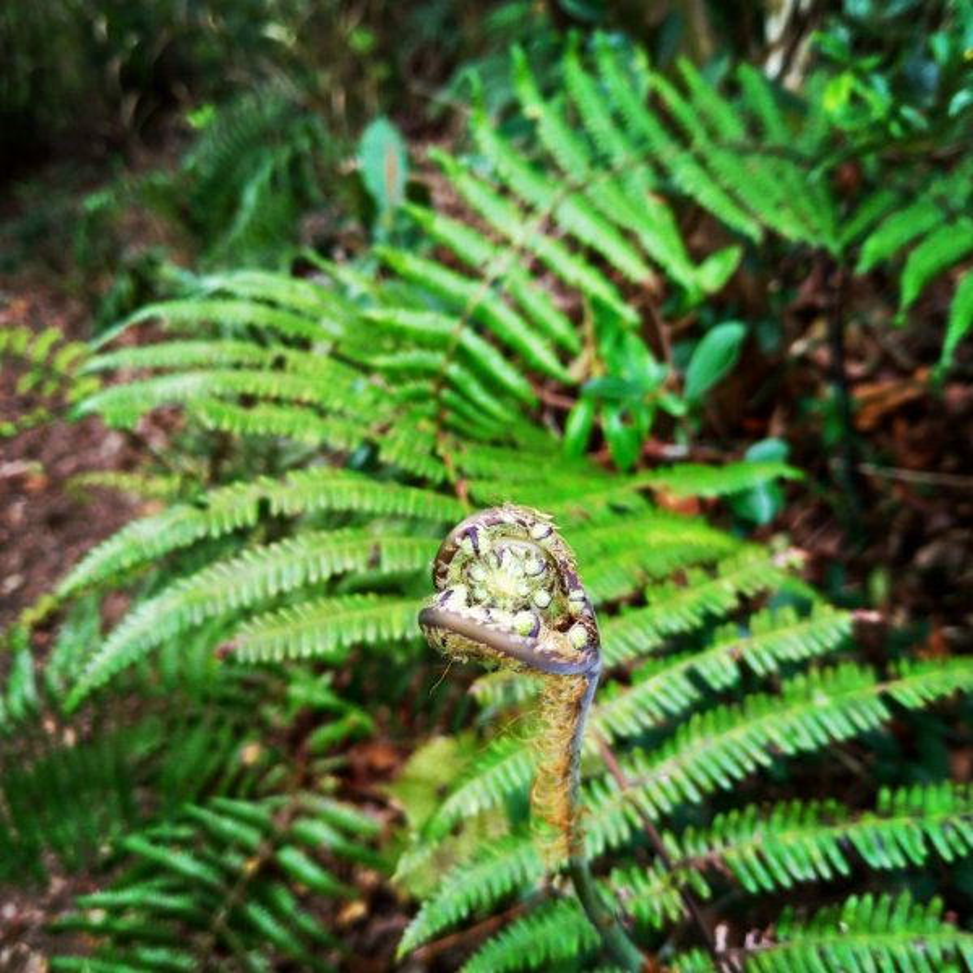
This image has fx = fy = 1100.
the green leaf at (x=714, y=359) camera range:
563 millimeters.
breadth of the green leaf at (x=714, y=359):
21 millimeters.
